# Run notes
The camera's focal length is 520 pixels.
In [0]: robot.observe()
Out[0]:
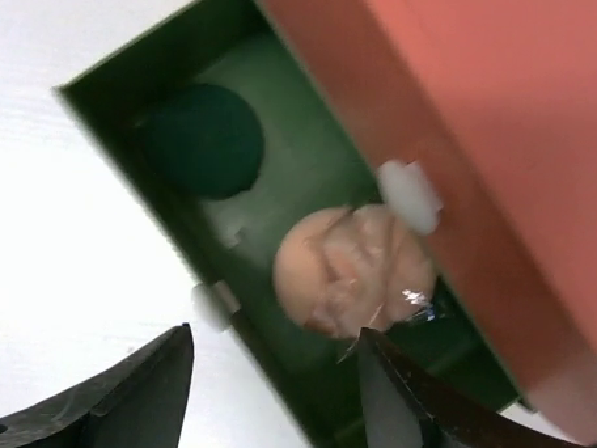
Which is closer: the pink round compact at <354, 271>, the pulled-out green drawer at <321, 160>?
The pink round compact.

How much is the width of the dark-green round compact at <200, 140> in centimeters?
Looks like 5.2 centimeters.

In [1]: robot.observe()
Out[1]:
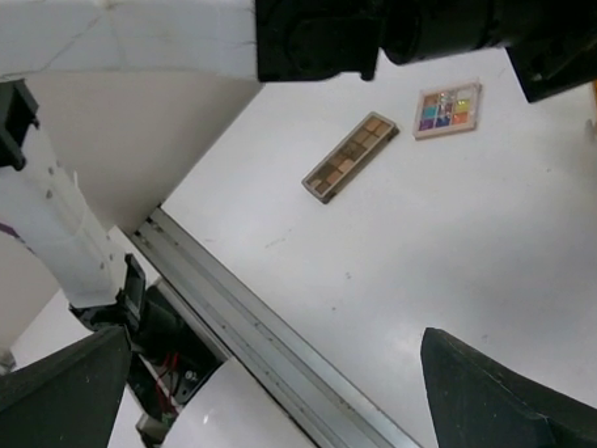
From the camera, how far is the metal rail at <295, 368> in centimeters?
Estimated at 54.3 centimeters.

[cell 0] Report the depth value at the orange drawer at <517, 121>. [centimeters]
About 10.0 centimeters.

